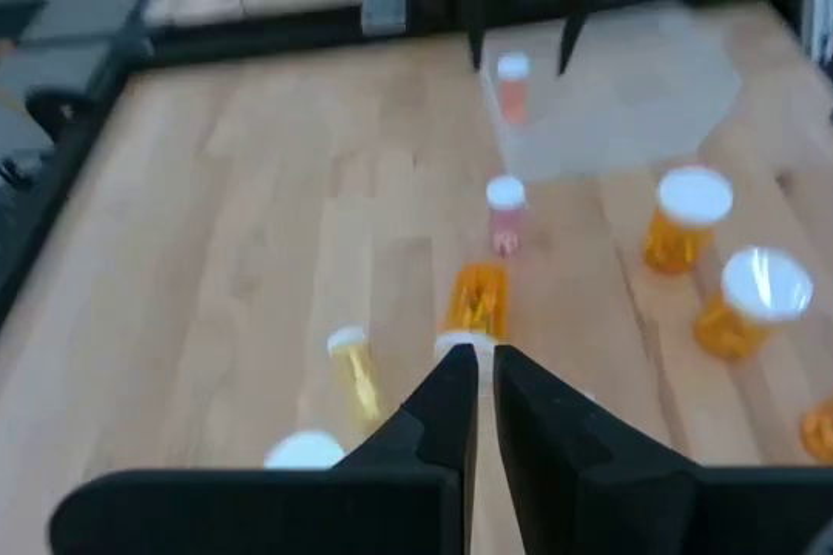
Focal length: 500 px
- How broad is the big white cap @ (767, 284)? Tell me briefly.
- Around 47 mm across.
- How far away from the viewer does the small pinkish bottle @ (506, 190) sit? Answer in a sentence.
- That's 340 mm.
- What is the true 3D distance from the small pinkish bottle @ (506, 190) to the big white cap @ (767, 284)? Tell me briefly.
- roughly 164 mm
